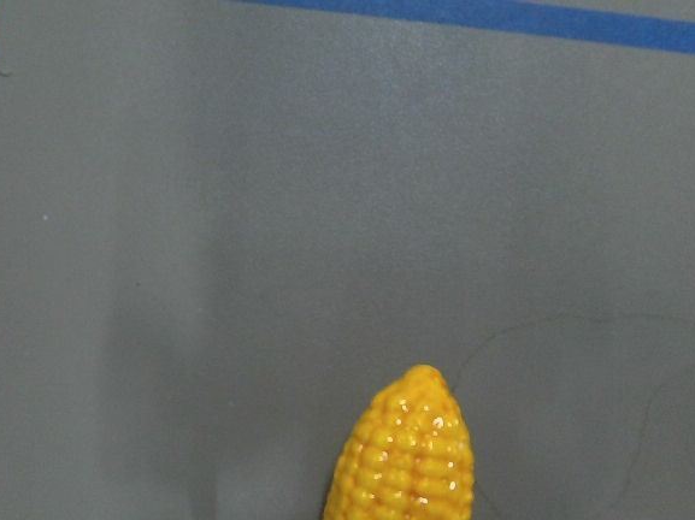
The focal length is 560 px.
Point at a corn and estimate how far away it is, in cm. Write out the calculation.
Position in the image: (395, 518)
Edges: (337, 464), (472, 494)
Size in pixels = sqrt((472 - 337)^2 + (494 - 464)^2) = 138 px
Actual size ≈ 3.7 cm
Distance from the camera = focal length * actual size / size in pixels = 560 * 3.7 / 138 = 15.0 cm
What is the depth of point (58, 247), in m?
0.185
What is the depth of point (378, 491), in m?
0.144
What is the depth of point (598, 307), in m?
0.179
